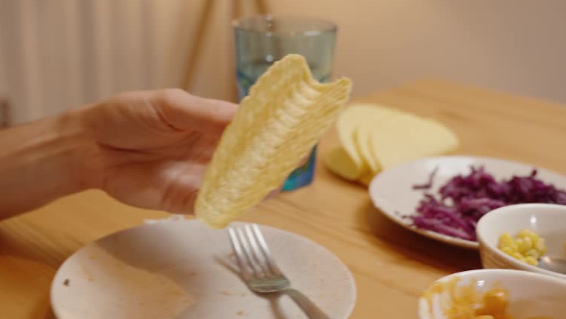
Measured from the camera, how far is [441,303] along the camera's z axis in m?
0.64

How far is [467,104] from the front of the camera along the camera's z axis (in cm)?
154

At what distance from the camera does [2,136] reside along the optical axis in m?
0.95

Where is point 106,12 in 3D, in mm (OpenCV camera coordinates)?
(-809, -672, 3354)

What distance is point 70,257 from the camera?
30.9 inches

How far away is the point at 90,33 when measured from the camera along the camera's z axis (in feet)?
11.0

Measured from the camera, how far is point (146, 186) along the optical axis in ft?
3.00

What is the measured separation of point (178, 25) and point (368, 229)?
2914mm

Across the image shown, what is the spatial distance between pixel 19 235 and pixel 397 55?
9.59 ft

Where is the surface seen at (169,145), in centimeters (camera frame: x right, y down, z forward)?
(-14, -2, 92)

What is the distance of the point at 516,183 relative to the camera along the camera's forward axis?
3.28 ft

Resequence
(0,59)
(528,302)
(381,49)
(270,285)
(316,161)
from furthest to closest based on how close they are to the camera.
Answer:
(381,49)
(0,59)
(316,161)
(270,285)
(528,302)

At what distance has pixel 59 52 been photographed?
3269mm

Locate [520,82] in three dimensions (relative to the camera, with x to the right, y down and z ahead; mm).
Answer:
(1009, -330, 3241)

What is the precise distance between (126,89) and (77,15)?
0.43 metres

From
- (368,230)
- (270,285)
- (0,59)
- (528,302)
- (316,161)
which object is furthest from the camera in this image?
(0,59)

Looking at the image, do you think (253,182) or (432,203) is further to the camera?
(432,203)

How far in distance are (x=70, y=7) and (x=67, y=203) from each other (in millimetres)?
2419

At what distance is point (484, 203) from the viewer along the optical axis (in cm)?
95

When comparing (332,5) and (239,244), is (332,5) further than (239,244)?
Yes

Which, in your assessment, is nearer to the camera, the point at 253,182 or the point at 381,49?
the point at 253,182

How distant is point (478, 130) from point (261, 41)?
53 cm

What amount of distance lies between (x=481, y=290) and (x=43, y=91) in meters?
2.93
